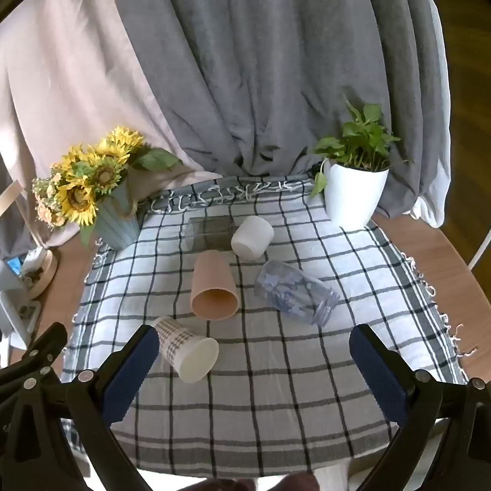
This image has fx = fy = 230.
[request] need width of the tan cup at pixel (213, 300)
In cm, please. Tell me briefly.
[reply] The tan cup at pixel (213, 300) is roughly 6.6 cm across.
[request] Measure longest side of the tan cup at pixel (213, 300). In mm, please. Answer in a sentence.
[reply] Based on the photo, the length of the tan cup at pixel (213, 300) is estimated at 119 mm.
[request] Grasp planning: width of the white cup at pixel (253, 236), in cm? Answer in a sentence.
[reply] Width-wise, the white cup at pixel (253, 236) comes in at 6.3 cm.
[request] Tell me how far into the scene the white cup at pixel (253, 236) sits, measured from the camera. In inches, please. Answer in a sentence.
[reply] Measured from the camera, the white cup at pixel (253, 236) is 16.4 in away.
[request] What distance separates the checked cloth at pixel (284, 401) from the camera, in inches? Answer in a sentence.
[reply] Looking through the camera, the checked cloth at pixel (284, 401) is about 10.6 in away.
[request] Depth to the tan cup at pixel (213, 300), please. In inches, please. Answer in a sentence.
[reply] The tan cup at pixel (213, 300) is at a depth of 14.6 in.
